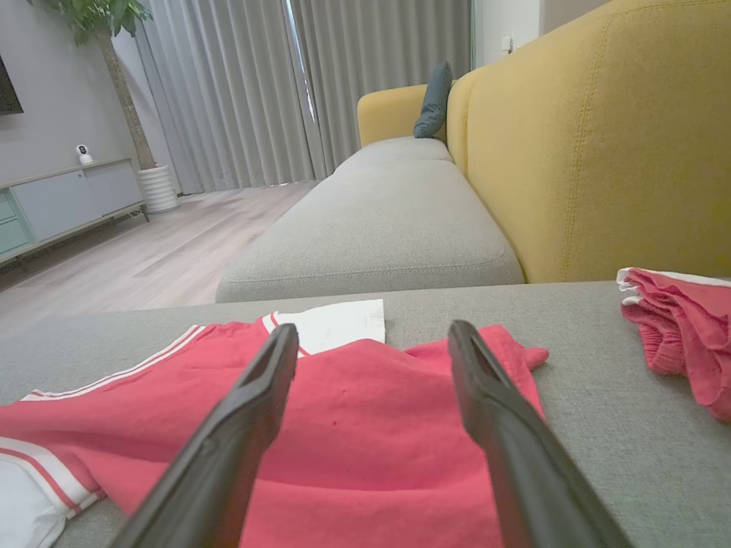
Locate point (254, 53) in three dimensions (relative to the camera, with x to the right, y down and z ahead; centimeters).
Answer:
(-101.9, -202.2, 357.6)

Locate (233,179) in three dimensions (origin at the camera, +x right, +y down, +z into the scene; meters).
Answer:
(-1.404, -1.001, 4.070)

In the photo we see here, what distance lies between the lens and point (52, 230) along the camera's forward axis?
7.399 feet

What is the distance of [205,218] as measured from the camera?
292.9cm

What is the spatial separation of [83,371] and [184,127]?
417.3 cm

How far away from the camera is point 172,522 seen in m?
0.053

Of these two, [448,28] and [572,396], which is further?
[448,28]

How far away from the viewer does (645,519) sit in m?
0.170

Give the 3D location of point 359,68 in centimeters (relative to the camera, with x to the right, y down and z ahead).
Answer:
(-5.3, -186.9, 355.5)

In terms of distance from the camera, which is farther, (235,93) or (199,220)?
(235,93)

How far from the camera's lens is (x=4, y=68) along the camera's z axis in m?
2.327

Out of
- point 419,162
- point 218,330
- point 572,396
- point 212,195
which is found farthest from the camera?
point 212,195

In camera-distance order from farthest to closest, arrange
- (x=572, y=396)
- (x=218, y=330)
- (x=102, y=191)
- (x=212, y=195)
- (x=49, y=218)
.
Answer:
(x=212, y=195), (x=102, y=191), (x=49, y=218), (x=218, y=330), (x=572, y=396)

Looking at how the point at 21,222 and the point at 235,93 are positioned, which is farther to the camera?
the point at 235,93

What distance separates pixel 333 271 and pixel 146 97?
4.075m

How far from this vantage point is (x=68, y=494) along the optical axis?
223mm

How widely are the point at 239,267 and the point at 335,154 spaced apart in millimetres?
3362

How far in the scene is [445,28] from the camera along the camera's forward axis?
3.358 m

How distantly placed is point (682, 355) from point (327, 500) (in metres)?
0.241

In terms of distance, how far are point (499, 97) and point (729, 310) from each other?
2.602 ft

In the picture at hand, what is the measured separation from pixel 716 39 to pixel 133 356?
726mm

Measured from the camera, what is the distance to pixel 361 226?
2.510 feet

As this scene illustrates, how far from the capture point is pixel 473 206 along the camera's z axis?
2.828 feet
